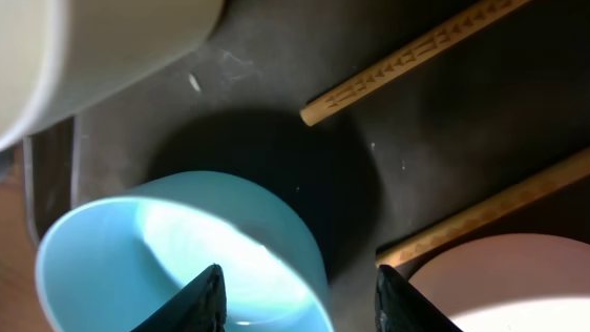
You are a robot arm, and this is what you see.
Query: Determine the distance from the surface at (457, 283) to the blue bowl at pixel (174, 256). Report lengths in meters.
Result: 0.131
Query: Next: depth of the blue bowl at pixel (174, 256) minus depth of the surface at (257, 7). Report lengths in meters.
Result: 0.054
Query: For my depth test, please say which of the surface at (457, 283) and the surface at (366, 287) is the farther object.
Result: surface at (366, 287)
